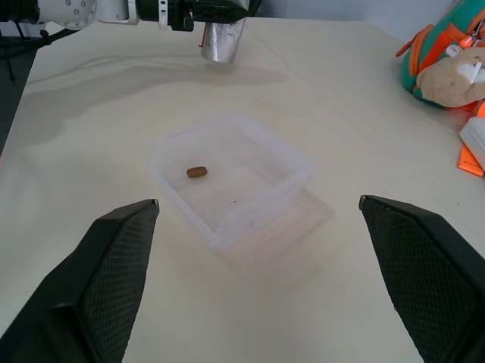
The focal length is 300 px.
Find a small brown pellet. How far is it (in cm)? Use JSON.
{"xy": [198, 171], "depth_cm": 27.5}
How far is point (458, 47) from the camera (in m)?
0.384
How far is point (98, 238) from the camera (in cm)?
6.9
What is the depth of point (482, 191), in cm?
32.0
